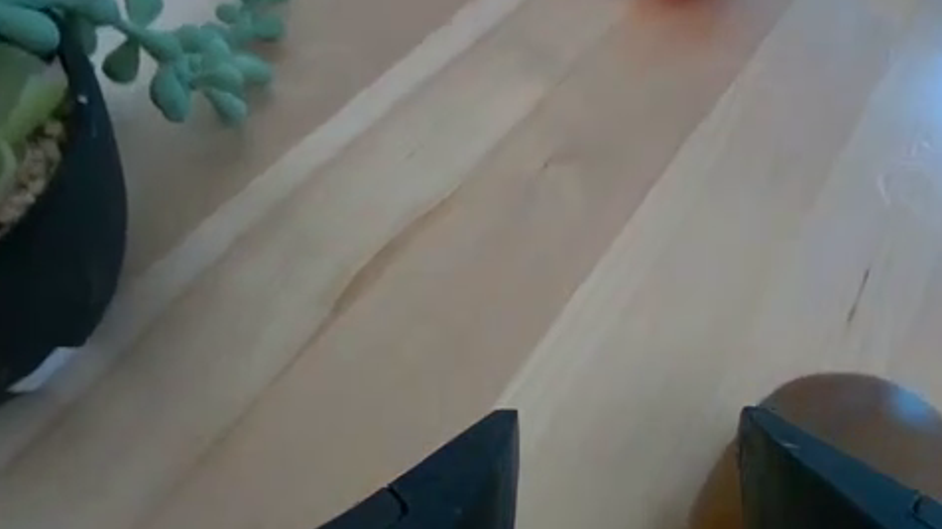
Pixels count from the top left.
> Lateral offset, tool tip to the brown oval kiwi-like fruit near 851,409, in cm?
Roughly 5.5 cm right for the brown oval kiwi-like fruit near 851,409.
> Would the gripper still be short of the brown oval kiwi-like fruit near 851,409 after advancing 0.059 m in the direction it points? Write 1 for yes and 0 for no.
0
